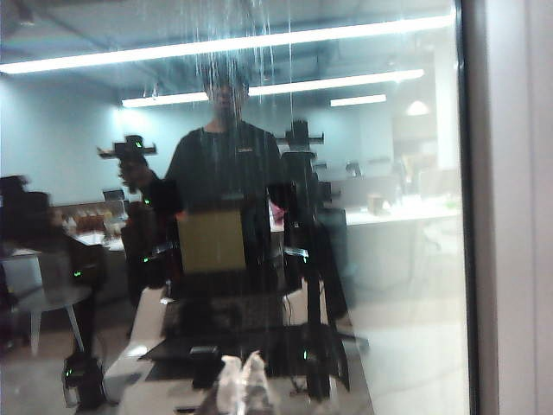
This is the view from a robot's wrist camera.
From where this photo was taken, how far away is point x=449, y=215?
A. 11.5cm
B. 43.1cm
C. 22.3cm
B. 43.1cm
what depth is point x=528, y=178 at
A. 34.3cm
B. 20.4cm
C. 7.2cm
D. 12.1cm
A. 34.3cm
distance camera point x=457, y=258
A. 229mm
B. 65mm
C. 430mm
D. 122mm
C. 430mm
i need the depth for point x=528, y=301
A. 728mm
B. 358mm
B. 358mm
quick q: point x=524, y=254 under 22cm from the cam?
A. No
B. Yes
A. No
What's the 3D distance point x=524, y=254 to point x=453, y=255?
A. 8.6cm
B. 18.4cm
A. 8.6cm
